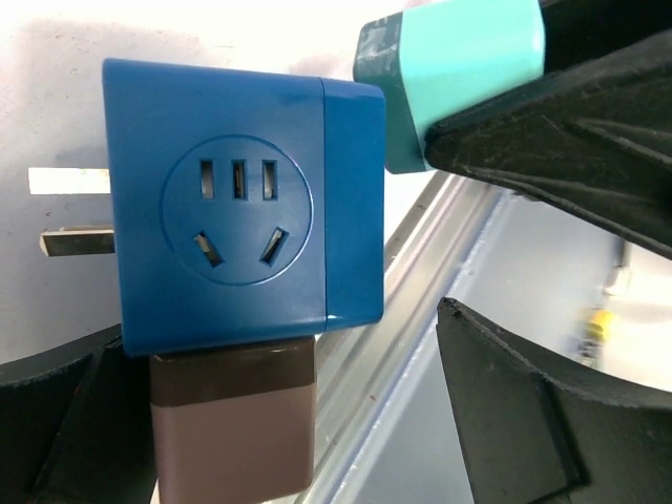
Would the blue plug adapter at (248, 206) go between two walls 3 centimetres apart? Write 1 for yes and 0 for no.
0
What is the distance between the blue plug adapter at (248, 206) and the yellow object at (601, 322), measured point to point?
Best guess: 80.0 centimetres.
